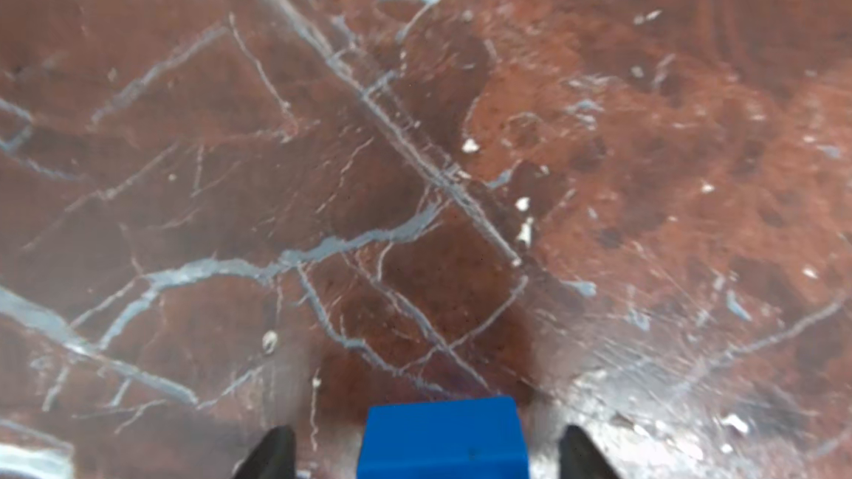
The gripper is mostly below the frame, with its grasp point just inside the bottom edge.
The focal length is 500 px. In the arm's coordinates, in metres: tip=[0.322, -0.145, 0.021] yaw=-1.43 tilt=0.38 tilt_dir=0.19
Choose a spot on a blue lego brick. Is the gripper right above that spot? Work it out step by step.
Blue lego brick: pixel (444, 477)
Where the gripper would land: (421, 462)
Gap right in the image ≈ 0.004 m
Gap up in the image ≈ 0.002 m
Image right, in the arm's axes = (cos(yaw), sin(yaw)) = (cos(-1.43), sin(-1.43)) = (0.140, -0.990)
Image up, in the arm's axes = (-sin(yaw), cos(yaw)) = (0.990, 0.140)
Move = gap right × image right + gap up × image up = 0.004 × (0.140, -0.990) + 0.002 × (0.990, 0.140) = (0.003, -0.004) m
Goal = tip + move = (0.322, -0.145) + (0.003, -0.004) = (0.325, -0.149) m
Distance to move = √(0.003² + (-0.004)²) = 0.005 m
Lined up (within 0.02 m)? 0.005 < 0.02, so yes
